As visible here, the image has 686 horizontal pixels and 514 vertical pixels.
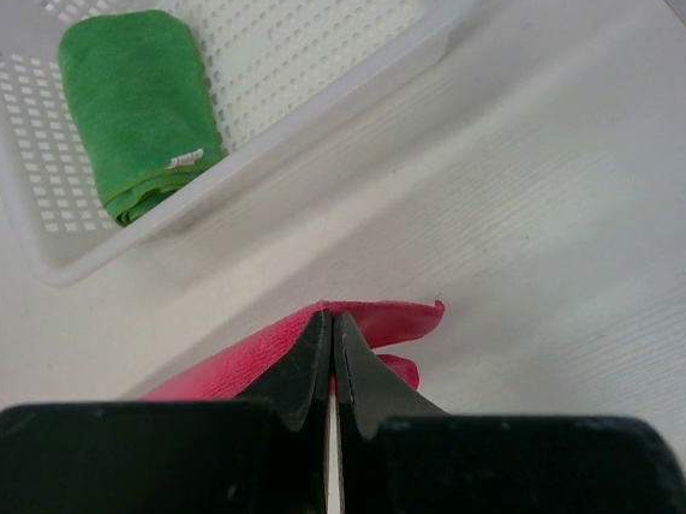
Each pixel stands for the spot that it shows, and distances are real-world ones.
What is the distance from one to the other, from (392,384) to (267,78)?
32.8 centimetres

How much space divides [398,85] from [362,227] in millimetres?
100

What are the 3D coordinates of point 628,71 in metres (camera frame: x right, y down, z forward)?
(0.165, -0.107, 0.274)

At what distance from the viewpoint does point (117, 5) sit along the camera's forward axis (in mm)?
401

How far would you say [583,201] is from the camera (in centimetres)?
28.2

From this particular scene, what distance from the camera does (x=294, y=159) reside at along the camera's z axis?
0.360 m

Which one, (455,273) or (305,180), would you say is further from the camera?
(305,180)

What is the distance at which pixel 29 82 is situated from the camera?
0.375 m

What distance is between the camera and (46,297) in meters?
0.472

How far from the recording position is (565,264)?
28.5cm

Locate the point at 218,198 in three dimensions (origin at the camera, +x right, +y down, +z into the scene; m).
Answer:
(-0.101, -0.047, 0.382)

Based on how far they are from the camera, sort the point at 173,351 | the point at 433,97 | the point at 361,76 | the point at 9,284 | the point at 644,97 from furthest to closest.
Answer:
the point at 9,284, the point at 173,351, the point at 433,97, the point at 644,97, the point at 361,76

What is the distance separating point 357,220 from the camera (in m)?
0.339

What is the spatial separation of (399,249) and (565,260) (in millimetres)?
104

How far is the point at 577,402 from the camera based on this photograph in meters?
0.281

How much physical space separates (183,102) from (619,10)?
11.83 inches

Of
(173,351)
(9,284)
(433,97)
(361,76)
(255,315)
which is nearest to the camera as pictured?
(361,76)

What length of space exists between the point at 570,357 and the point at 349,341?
0.720 ft

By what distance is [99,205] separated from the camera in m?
0.374

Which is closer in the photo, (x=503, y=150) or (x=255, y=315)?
(x=503, y=150)

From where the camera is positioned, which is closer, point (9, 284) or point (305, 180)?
point (305, 180)

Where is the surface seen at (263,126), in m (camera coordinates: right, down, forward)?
(-0.061, -0.101, 0.366)
